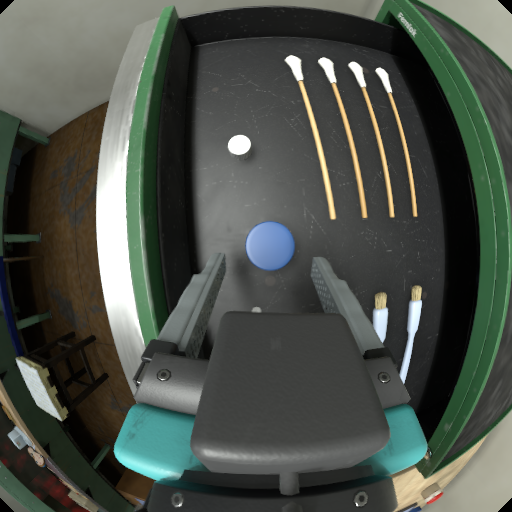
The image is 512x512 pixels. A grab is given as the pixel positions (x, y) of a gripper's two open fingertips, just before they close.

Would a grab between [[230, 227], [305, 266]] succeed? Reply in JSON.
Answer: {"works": true}

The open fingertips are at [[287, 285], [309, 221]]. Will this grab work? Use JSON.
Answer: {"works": false, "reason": "slips"}

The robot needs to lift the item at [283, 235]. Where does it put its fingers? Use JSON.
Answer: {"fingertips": [[259, 278], [278, 212]]}

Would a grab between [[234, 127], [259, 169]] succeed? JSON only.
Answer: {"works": true}

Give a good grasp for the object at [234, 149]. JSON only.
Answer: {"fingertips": [[219, 155], [261, 145]]}

